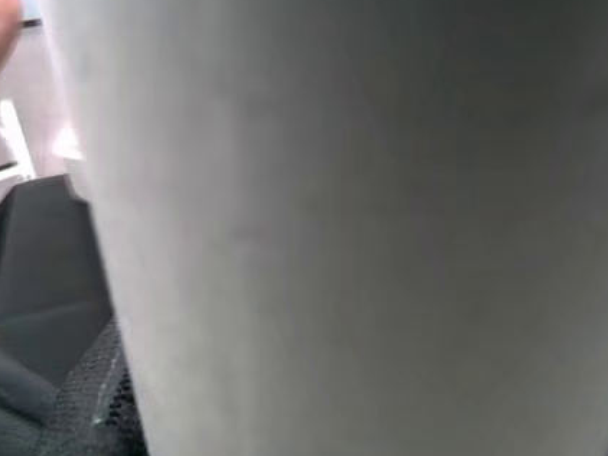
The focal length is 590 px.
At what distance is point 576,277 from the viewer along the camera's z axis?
0.170ft

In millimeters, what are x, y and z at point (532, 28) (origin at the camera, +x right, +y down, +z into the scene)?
(16, -14, 42)

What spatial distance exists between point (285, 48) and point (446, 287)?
0.079ft

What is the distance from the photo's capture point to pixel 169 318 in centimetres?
5.7

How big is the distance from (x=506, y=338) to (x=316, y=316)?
0.017 metres

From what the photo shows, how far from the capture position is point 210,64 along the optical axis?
0.044m

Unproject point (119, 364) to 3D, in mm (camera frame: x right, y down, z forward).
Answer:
(-22, 16, 69)

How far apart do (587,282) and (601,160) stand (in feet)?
0.038

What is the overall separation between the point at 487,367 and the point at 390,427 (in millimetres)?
11

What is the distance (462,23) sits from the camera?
41mm

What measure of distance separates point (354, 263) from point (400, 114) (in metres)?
0.013

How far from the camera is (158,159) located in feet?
0.162

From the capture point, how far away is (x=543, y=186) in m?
0.047

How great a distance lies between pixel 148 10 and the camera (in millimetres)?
44

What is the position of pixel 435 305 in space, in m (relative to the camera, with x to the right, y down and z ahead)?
(0.011, 0.007, 0.051)

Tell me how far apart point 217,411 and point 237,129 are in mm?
30

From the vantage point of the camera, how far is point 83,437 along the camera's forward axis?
63mm

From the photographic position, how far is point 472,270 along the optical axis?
0.163 ft
